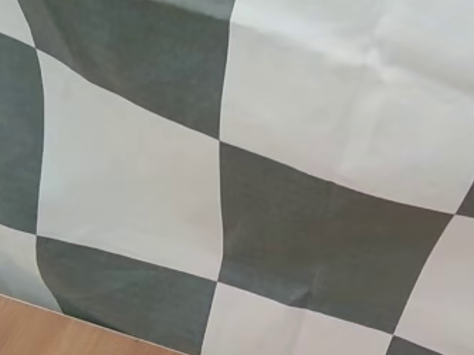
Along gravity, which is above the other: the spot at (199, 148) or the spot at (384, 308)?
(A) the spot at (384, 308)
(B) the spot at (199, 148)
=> B
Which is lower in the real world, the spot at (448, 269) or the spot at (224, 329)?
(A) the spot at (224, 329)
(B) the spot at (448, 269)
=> A
